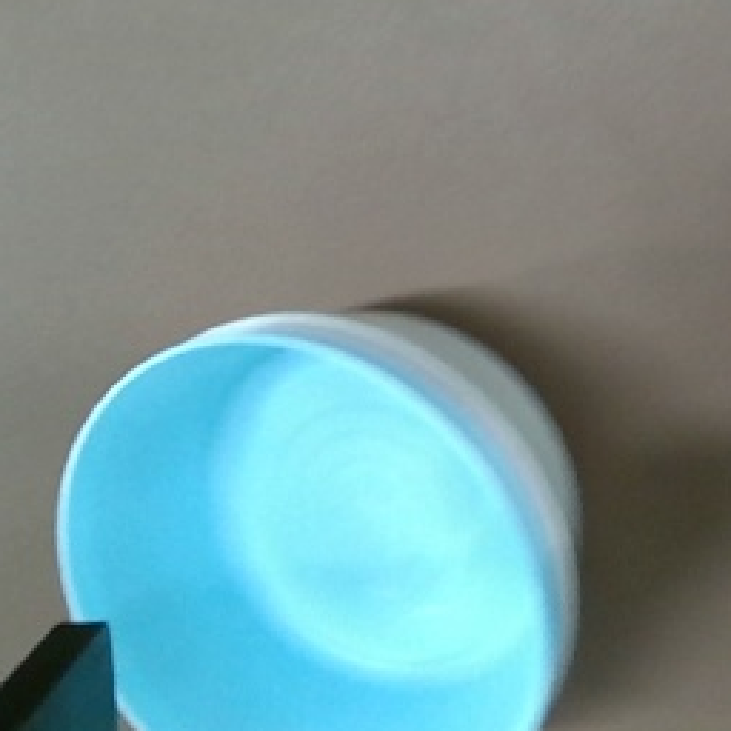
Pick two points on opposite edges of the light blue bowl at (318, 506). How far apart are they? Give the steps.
True size: about 11.9 cm
Edges: (64, 578), (575, 578)
Apparent size = 575 - 64 = 511 px
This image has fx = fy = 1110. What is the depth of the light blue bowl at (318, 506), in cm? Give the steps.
Distance = focal length * true size / apparent size = 1110 * 11.9 / 511 = 25.8 cm
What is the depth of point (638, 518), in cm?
27.5
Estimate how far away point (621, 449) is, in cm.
27.3
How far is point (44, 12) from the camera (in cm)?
29.8
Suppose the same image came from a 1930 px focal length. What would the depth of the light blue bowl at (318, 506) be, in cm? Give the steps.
Distance = focal length * true size / apparent size = 1930 * 11.9 / 511 = 44.9 cm
